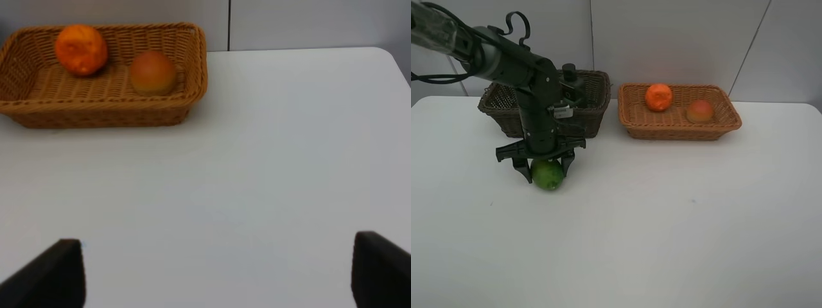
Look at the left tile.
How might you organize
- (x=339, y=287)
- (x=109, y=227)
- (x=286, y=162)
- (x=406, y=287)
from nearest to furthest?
(x=406, y=287) → (x=339, y=287) → (x=109, y=227) → (x=286, y=162)

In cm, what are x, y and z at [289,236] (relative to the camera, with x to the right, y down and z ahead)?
(9.2, 10.4, 35.9)

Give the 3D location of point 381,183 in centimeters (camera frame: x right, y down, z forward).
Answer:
(21.8, 5.0, 40.2)

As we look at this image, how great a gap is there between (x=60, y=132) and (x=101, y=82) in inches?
4.29

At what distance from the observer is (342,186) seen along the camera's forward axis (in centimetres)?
40.1

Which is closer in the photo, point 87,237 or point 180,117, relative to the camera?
point 87,237

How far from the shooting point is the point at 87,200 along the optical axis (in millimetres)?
398

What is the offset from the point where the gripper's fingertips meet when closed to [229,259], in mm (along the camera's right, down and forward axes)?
(20, 85, 227)

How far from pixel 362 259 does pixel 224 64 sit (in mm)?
499

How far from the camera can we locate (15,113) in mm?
440

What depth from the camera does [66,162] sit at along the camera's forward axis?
1.443 ft

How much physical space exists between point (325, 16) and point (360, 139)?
8.78 inches

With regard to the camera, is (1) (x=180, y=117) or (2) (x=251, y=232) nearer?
(2) (x=251, y=232)

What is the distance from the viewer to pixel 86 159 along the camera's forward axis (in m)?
0.442

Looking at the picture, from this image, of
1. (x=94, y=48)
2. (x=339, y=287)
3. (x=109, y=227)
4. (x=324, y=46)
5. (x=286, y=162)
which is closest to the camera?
(x=339, y=287)

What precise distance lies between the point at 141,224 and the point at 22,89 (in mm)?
306

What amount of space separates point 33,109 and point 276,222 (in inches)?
13.23

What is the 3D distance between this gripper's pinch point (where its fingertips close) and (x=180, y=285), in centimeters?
23.7

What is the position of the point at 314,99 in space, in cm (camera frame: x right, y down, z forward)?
(17.0, -6.9, 50.7)

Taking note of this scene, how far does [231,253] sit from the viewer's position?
34.8 centimetres

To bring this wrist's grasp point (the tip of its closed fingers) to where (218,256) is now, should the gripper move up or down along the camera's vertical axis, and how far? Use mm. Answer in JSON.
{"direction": "down", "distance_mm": 82}

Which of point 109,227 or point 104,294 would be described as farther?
point 109,227

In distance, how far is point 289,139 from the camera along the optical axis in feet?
1.497

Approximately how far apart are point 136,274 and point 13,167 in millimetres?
236

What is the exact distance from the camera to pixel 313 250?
1.141 ft

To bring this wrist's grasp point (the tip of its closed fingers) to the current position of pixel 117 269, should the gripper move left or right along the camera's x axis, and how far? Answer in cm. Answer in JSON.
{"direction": "left", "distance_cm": 9.7}

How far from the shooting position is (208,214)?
1.249 ft
